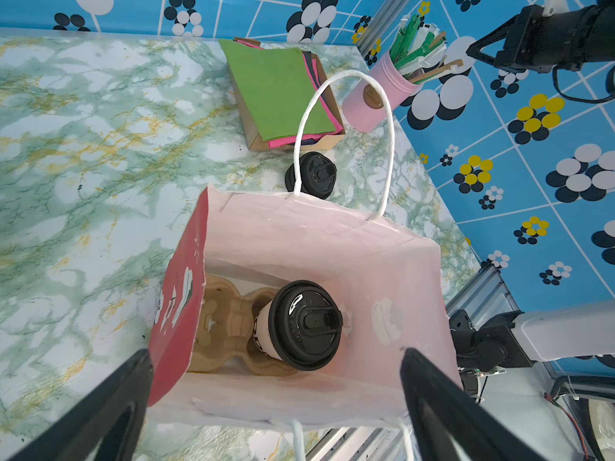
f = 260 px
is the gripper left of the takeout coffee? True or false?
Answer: True.
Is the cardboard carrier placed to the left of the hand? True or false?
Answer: True.
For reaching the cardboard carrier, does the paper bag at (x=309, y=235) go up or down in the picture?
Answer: Down.
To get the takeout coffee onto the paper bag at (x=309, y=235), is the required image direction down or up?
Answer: Up.
